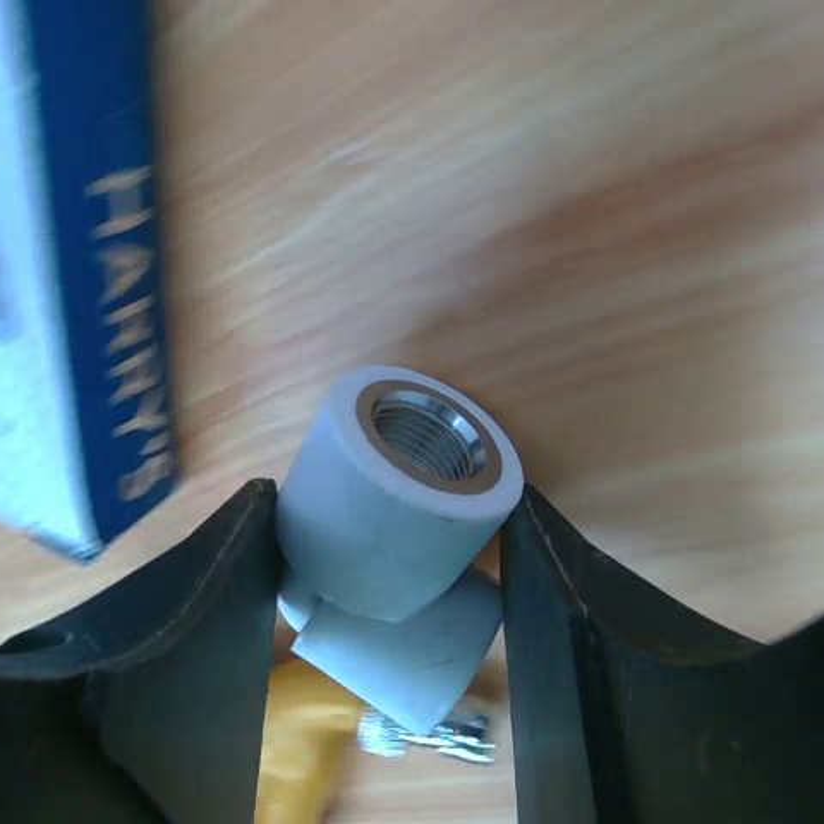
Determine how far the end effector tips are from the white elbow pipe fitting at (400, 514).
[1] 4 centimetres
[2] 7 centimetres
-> [1] 4 centimetres
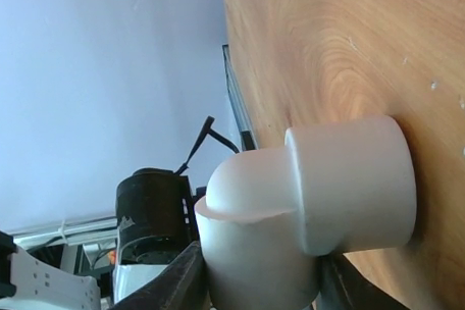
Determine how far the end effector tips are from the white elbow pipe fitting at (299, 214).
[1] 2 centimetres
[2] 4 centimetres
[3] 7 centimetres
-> [2] 4 centimetres
